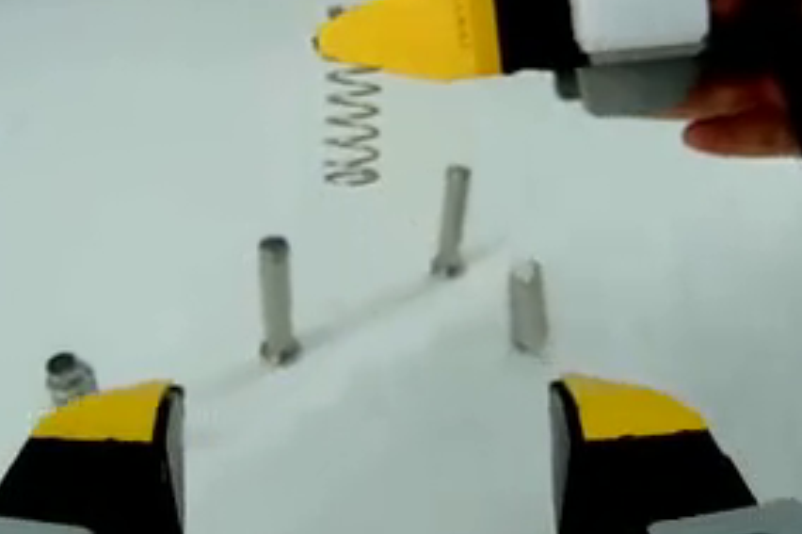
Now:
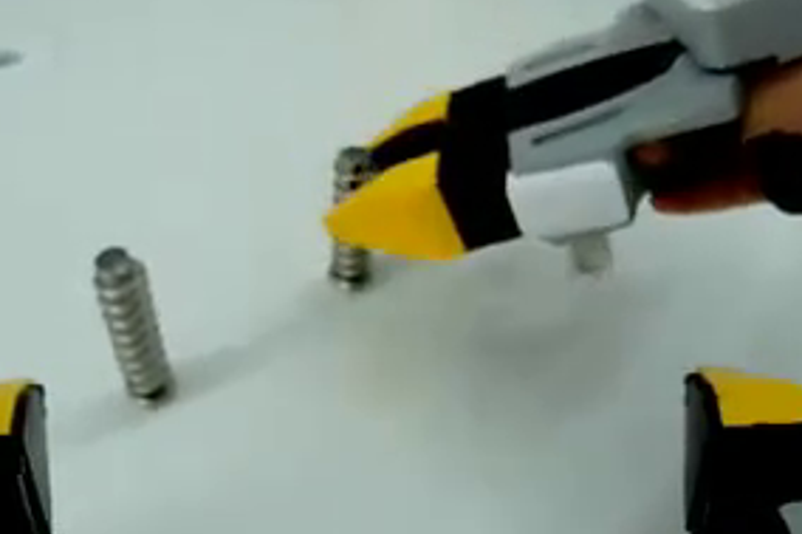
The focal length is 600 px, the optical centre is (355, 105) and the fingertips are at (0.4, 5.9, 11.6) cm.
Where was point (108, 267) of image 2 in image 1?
[59, 371]
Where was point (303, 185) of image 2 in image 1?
[241, 263]
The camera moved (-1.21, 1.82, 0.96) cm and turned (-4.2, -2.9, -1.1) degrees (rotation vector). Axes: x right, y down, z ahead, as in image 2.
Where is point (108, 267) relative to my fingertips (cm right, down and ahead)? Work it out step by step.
In image 1: (59, 371)
Lens distortion: too large to triangulate
Estimated depth ~ 14.6 cm
Right of the camera ~ -6.6 cm
Down from the camera ~ 4.3 cm
From the fingertips = (right, down, depth) - fingertips = (-6.6, 4.3, 14.6) - (0.4, 5.9, 11.6) = (-7.0, -1.6, 3.0) cm
Would the fingertips close on that exact spot? no
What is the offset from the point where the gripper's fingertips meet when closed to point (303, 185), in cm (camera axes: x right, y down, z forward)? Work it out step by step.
In image 1: (241, 263)
Lens distortion: too large to triangulate
Estimated depth ~ 28.7 cm
Right of the camera = (x - centre x) * depth / focal length = (303 - 355) * 28.7 / 600 = -2.5 cm
Down from the camera = (y - centre y) * depth / focal length = (185 - 105) * 28.7 / 600 = 3.8 cm
From the fingertips = (right, down, depth) - fingertips = (-2.5, 3.8, 28.7) - (0.4, 5.9, 11.6) = (-2.9, -2.1, 17.1) cm
Would the fingertips close on that exact spot? no
